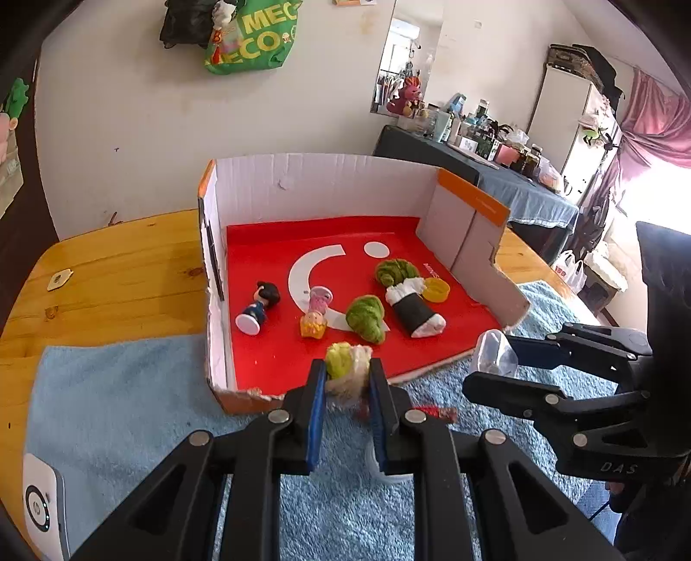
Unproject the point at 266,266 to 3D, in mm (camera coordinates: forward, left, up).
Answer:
(273, 86, 35)

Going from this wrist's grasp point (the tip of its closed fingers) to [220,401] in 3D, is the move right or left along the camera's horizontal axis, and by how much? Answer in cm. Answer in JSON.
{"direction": "left", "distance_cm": 7.6}

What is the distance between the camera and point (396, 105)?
108.1cm

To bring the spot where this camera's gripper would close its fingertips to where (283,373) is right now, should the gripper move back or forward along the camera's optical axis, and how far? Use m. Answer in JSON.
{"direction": "forward", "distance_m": 0.056}

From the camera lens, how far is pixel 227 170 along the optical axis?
8.95 inches

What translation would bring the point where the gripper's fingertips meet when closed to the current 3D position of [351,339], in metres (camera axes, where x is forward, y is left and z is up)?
(0.090, -0.004, 0.001)

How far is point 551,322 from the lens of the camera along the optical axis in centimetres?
29.2

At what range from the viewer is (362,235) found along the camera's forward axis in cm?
34.2

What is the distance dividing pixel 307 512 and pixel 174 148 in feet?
4.30

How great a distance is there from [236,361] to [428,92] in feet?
4.98

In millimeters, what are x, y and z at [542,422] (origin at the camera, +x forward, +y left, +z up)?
(87, -90, -57)

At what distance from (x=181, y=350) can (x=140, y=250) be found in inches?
7.83

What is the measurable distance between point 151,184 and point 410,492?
1.39 metres

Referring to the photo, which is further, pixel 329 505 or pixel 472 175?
pixel 472 175

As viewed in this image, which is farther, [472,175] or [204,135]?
[204,135]

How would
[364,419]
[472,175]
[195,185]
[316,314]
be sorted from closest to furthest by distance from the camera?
[364,419]
[316,314]
[472,175]
[195,185]

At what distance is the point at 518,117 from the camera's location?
1.26 m

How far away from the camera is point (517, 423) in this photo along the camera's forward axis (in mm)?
181

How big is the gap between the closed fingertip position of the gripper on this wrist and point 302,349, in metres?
0.08

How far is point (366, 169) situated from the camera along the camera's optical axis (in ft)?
0.94

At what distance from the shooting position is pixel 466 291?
30.2cm

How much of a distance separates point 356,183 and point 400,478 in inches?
11.82

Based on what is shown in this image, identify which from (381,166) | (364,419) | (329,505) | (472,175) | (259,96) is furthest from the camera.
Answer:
(259,96)

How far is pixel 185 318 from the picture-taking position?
8.49 inches

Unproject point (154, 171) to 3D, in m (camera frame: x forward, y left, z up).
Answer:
(0.872, 0.881, 0.588)

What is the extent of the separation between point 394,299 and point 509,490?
0.20 meters

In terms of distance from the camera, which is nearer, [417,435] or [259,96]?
[417,435]
